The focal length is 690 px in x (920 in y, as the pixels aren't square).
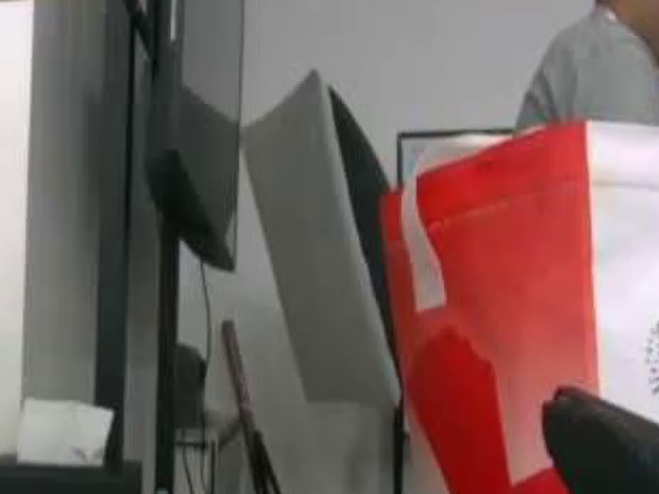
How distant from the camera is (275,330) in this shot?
3.582 metres

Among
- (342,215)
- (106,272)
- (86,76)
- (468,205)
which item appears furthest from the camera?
(342,215)

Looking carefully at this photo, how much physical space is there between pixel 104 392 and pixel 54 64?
1.280 ft

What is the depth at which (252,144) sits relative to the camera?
6.912ft

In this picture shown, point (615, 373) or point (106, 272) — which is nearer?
point (615, 373)

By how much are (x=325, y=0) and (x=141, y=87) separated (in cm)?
252.0

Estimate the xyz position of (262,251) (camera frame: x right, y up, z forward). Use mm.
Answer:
(-351, -22, 3608)

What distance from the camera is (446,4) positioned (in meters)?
3.613

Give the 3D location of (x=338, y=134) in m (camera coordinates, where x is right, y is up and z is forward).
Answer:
(0.015, 0.212, 1.851)

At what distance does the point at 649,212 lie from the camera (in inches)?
15.36

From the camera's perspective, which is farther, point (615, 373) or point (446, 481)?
point (446, 481)

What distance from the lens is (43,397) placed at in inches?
38.44

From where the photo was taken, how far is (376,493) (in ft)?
11.536

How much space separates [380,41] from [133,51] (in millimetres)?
2580

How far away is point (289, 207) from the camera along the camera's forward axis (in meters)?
2.059

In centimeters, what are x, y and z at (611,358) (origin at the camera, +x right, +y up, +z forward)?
(13.9, -4.3, 37.3)

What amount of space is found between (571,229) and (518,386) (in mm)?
67

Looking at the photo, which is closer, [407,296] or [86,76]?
[407,296]

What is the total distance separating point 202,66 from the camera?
1.073 metres

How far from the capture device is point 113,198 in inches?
42.36

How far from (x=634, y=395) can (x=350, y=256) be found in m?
1.530

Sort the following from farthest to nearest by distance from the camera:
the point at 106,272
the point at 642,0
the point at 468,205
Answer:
the point at 642,0 → the point at 106,272 → the point at 468,205

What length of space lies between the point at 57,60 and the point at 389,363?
1.169 meters
